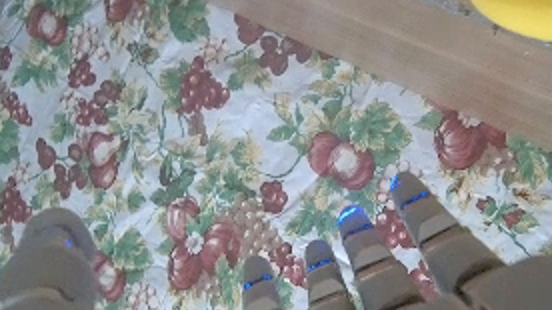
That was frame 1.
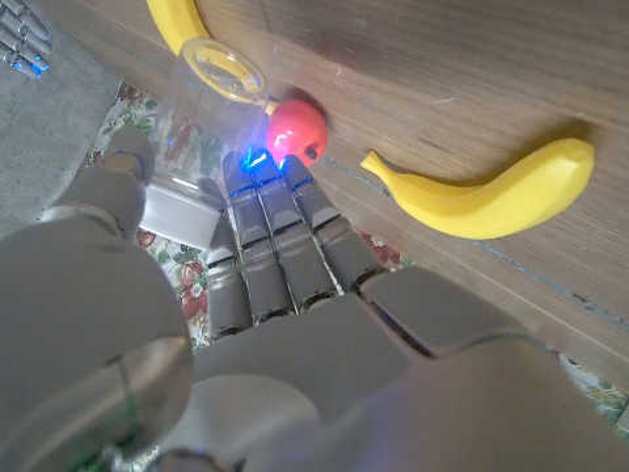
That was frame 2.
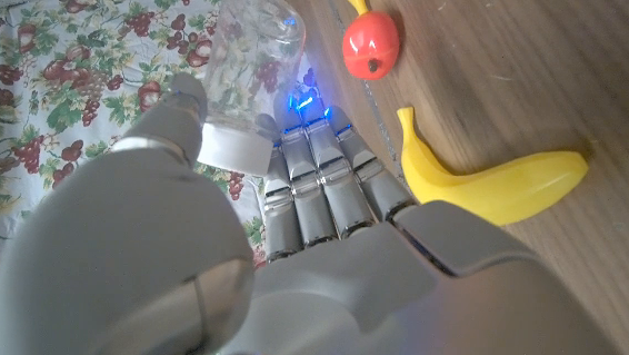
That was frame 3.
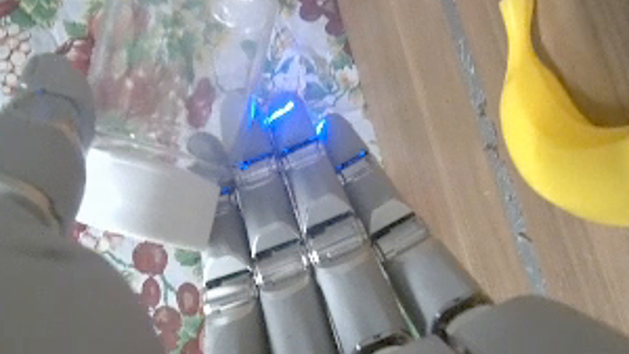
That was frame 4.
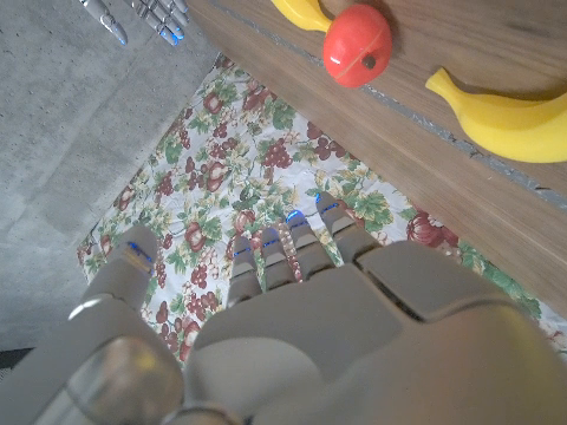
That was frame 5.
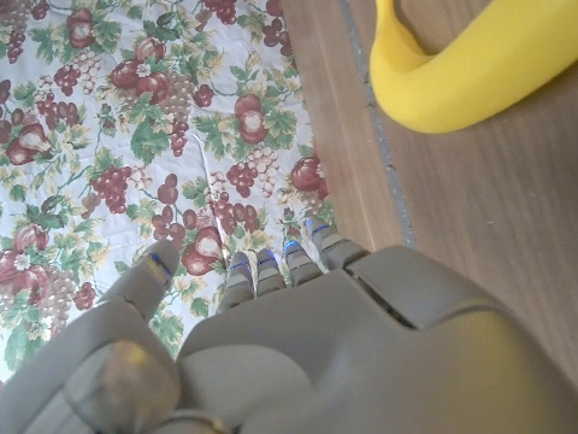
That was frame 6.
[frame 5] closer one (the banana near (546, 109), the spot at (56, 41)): The banana near (546, 109).
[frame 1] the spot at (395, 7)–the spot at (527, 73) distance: 11.2 centimeters.
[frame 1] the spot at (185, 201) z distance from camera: 68.0 centimeters.
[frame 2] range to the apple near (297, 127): 25.7 centimeters.
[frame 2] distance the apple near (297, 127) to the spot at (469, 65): 13.5 centimeters.
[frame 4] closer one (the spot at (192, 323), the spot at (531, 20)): The spot at (531, 20).
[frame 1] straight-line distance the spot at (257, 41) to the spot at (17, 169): 49.4 centimeters.
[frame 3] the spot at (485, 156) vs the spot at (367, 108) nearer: The spot at (485, 156).
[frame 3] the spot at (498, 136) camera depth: 17.1 centimeters.
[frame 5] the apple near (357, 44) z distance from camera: 22.0 centimeters.
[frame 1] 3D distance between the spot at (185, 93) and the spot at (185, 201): 15.0 centimeters.
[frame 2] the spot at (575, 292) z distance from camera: 30.9 centimeters.
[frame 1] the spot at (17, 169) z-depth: 84.5 centimeters.
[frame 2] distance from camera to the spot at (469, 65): 15.5 centimeters.
